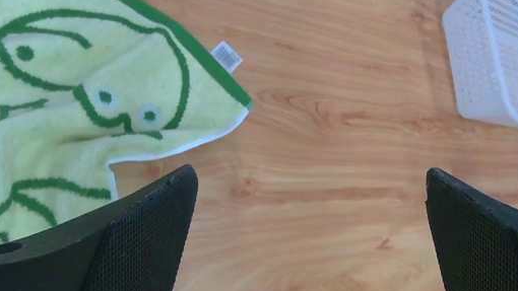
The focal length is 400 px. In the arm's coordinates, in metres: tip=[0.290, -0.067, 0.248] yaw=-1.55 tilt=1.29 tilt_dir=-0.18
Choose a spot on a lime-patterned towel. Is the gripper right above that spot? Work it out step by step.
Lime-patterned towel: at (96, 82)
Spot straight below the gripper: (151, 227)
Error right in the picture ≈ -0.065 m
Error up in the picture ≈ 0.108 m
Picture right, in the arm's axes = (cos(yaw), sin(yaw)) = (cos(-1.55), sin(-1.55)) = (0.021, -1.000)
Picture up, in the arm's axes = (-sin(yaw), cos(yaw)) = (1.000, 0.021)
Move = error right * picture right + error up * picture up = -0.065 * (0.021, -1.000) + 0.108 * (1.000, 0.021) = (0.107, 0.067) m
Target = tip + move = (0.290, -0.067) + (0.107, 0.067) = (0.397, 0.000) m
Distance to move = sqrt(0.107^2 + 0.067^2) = 0.126 m
Lined up (within 0.02 m)? 0.126 >= 0.02, so no
